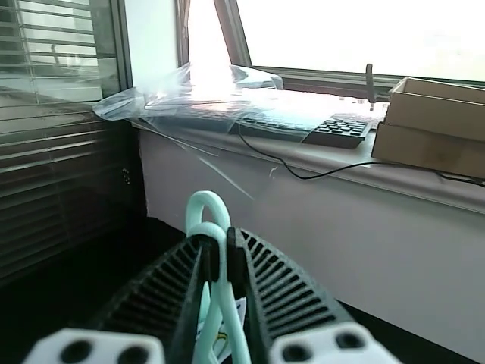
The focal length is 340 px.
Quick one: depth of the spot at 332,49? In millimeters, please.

866 millimeters

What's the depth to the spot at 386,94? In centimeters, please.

79.5 centimeters

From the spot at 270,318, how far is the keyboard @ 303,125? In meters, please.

0.516 meters

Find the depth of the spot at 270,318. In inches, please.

3.4 inches

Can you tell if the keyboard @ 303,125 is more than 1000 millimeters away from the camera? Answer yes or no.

No

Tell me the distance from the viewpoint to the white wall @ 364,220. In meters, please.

0.525 meters

